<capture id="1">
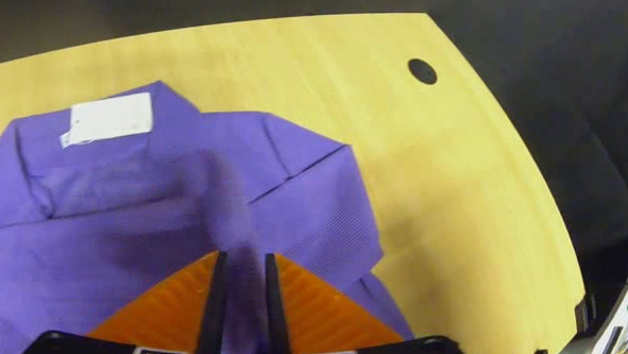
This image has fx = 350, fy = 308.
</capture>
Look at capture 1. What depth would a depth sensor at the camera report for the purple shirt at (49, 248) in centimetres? The purple shirt at (49, 248) sits about 23.0cm away.
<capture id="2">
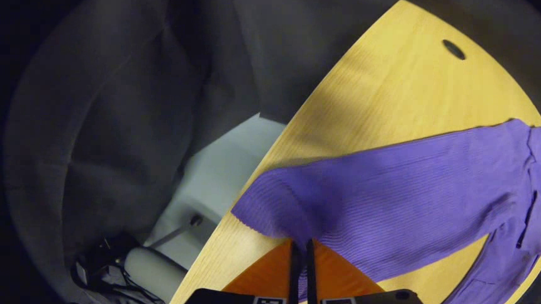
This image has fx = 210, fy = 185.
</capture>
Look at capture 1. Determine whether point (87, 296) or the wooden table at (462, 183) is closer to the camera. point (87, 296)
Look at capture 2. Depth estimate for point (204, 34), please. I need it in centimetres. Roughly 42.6cm.
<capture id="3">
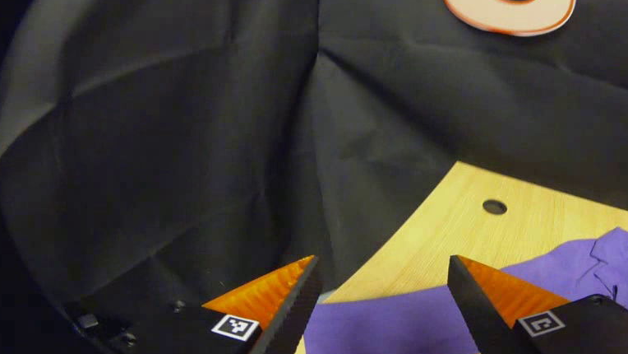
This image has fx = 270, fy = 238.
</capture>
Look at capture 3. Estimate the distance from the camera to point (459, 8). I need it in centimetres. Estimated at 38.6cm.
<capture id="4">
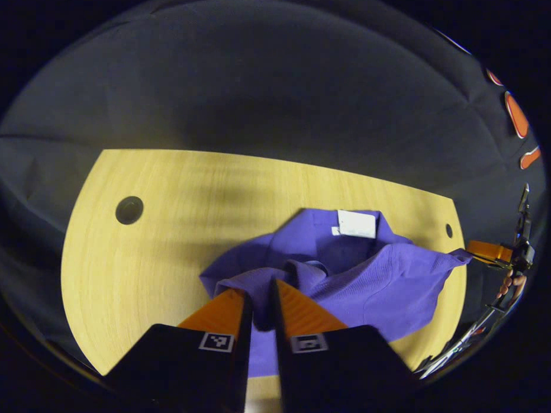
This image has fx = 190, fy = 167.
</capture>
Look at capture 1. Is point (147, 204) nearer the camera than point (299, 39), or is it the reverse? It's point (147, 204).
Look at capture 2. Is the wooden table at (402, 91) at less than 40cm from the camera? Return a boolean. true
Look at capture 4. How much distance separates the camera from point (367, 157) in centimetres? I'd estimate 32.2cm.
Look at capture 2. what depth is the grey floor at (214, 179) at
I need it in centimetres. Depth: 74.9cm.
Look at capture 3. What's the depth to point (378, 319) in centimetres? Depth: 30.2cm.
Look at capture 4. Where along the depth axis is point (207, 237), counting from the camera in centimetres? 27.1cm from the camera.
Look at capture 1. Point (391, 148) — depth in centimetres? Maybe 42.9cm.
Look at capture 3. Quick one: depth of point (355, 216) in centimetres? 82.2cm, roughly.
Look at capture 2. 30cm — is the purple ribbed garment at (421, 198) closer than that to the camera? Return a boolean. true
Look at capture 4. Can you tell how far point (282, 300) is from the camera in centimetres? Close to 10.5cm.
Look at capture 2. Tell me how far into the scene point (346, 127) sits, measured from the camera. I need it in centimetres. That's 16.8cm.
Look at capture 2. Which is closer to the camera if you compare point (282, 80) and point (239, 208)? Point (239, 208) is in front.
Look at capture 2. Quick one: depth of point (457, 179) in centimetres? The depth is 13.5cm.
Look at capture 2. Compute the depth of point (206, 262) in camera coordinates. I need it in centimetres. The depth is 14.7cm.
